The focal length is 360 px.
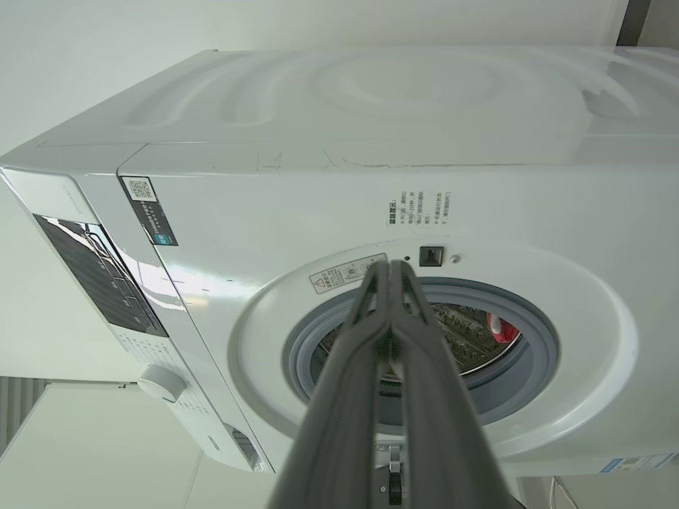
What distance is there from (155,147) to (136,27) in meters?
0.664

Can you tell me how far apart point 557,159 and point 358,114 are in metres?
0.194

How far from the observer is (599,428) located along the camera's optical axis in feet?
1.569

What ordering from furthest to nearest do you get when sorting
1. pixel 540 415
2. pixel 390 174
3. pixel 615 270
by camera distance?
pixel 540 415 > pixel 615 270 > pixel 390 174

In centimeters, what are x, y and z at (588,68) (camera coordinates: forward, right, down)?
(49.0, 37.7, -28.5)

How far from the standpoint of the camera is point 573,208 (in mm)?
260

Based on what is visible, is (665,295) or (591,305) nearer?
(665,295)

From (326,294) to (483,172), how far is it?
0.648ft

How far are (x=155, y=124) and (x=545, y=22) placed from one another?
2.458 feet

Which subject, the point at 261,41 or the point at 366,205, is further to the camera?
the point at 261,41

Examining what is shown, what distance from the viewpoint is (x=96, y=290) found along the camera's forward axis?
1.312 ft

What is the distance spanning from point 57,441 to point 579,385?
173.2 cm

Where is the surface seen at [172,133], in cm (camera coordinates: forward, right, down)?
(33.5, -14.8, -10.8)

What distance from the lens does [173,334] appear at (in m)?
0.417

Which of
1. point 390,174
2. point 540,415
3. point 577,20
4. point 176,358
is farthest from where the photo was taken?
point 577,20

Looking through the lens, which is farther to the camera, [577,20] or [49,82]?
[49,82]

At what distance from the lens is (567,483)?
3.119 feet

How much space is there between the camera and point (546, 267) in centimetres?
32.1

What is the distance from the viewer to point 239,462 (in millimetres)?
640

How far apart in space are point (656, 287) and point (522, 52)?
534 millimetres

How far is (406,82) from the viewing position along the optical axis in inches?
17.82

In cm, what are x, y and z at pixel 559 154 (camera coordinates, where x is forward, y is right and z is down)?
(25.1, 16.7, -7.6)

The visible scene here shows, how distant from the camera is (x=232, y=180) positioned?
0.906 feet
